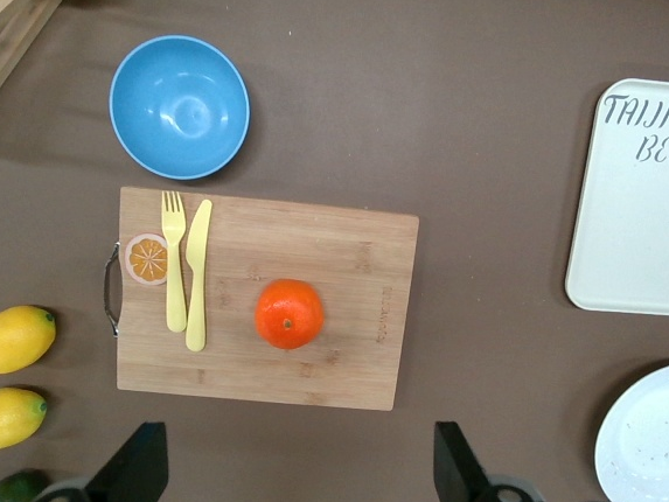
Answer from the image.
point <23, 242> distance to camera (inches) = 19.9
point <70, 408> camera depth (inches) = 21.3
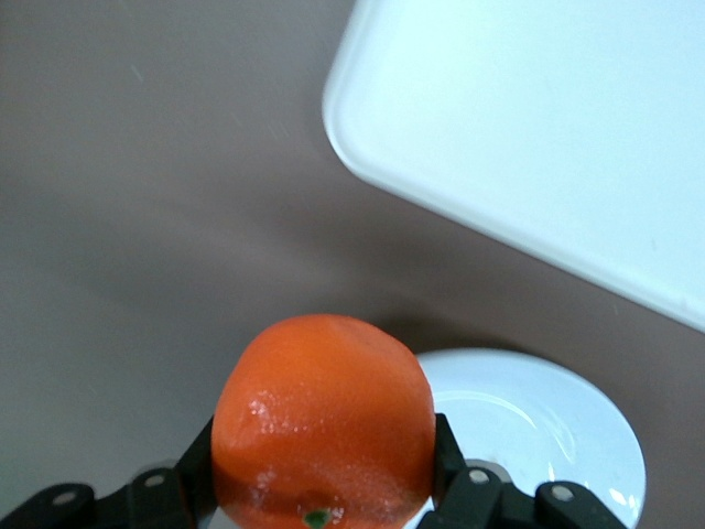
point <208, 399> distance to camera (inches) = 11.6
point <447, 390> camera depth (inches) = 10.5
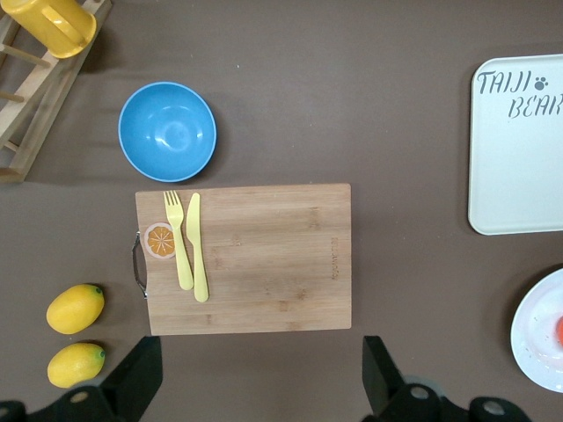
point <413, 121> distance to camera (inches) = 20.3
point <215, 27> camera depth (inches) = 19.4
